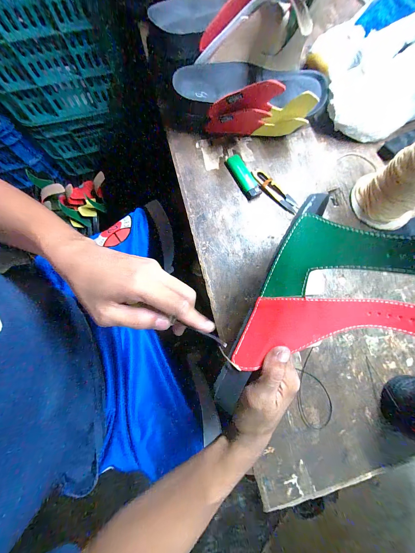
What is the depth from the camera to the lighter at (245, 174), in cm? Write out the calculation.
Opposite edges: (230, 156), (256, 197)
True size across the line of sight ≈ 8.2 cm
Apparent size = √((256 - 230)² + (197 - 156)²) = 49 px
Focal length ≈ 200 px
Depth = focal length · true size / apparent size = 200 · 8.2 / 49 = 33.5 cm
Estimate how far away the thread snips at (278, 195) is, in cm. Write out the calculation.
Opposite edges: (253, 173), (296, 213)
True size across the line of sight ≈ 9.9 cm
Apparent size = √((296 - 253)² + (213 - 173)²) = 59 px
Depth = focal length · true size / apparent size = 200 · 9.9 / 59 = 33.6 cm
